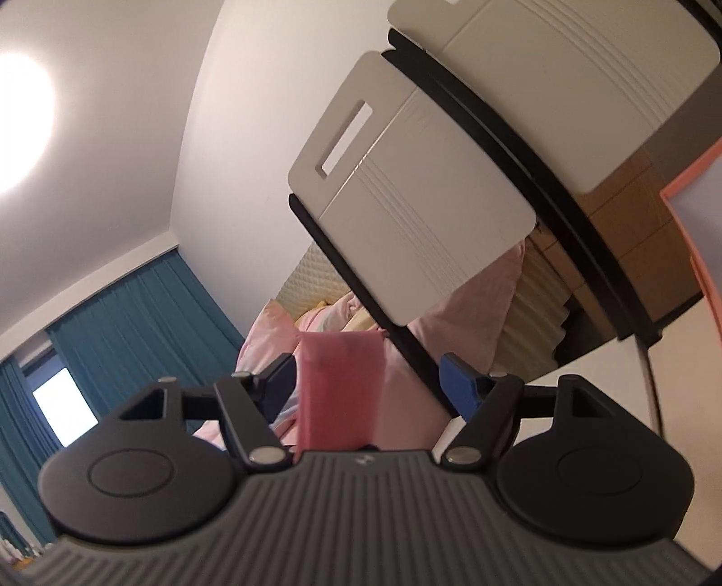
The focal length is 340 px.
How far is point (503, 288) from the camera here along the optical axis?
83.3cm

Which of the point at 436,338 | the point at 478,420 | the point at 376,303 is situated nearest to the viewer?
the point at 478,420

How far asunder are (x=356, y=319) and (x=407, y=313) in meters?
0.330

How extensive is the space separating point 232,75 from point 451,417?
2152 mm

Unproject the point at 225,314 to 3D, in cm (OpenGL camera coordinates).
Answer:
(-147.3, -34.9, -332.9)

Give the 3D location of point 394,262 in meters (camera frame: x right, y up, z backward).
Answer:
(0.044, 0.029, -0.502)

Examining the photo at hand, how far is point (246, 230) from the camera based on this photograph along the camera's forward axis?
2.366 metres

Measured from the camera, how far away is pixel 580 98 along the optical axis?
0.250 meters

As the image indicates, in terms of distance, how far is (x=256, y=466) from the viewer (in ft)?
0.180

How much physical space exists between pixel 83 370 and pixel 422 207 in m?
3.385

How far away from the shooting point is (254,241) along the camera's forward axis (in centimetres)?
236.9

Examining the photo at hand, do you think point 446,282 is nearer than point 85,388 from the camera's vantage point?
Yes

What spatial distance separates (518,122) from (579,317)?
0.816m

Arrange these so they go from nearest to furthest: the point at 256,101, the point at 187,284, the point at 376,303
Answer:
the point at 376,303, the point at 256,101, the point at 187,284

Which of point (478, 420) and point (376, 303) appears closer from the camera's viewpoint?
point (478, 420)

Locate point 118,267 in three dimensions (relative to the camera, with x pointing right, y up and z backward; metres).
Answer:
(-2.573, 0.144, -2.813)

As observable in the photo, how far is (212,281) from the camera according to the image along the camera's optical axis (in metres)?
3.197

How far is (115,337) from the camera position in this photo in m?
2.560

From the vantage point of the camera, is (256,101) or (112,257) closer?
(256,101)

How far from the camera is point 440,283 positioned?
466 mm

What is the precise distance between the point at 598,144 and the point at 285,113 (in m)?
1.697

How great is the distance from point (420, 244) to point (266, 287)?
2.262 m

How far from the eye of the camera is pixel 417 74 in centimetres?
36.3
